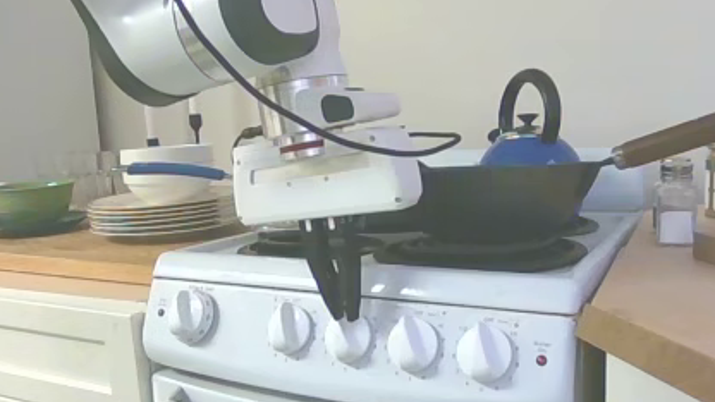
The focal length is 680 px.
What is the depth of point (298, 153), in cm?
61.1
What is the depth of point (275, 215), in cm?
65.4
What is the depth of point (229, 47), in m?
0.512
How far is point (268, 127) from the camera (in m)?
0.610
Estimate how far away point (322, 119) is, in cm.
58.4
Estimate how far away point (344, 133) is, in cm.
58.2
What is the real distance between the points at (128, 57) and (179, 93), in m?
0.049
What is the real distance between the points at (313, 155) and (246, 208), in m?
0.103
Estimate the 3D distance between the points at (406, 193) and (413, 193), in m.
0.011
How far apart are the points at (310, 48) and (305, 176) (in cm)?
12.0
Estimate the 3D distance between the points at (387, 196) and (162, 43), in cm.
21.8
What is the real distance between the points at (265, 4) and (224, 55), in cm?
5.0
